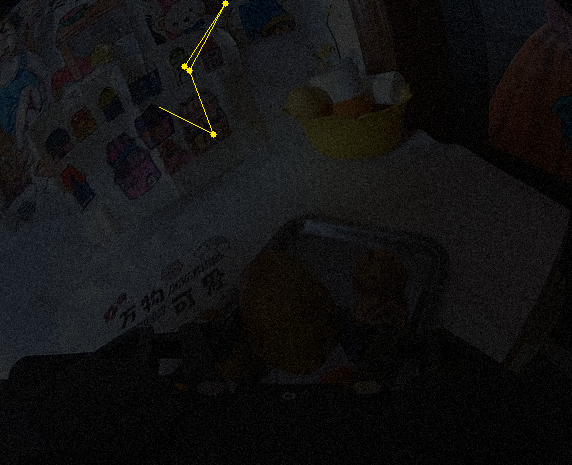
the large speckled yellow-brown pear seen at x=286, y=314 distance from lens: 0.109m
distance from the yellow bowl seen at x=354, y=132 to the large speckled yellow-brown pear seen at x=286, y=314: 0.321m
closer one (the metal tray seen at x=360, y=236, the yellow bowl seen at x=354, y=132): the metal tray
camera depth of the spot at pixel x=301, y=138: 0.511m
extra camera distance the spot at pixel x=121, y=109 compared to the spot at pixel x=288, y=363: 0.195m
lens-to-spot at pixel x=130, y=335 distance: 0.073m
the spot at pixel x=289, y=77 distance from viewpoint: 0.430m
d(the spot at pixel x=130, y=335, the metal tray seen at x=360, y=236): 0.259m
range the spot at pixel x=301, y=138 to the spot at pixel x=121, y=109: 0.347m
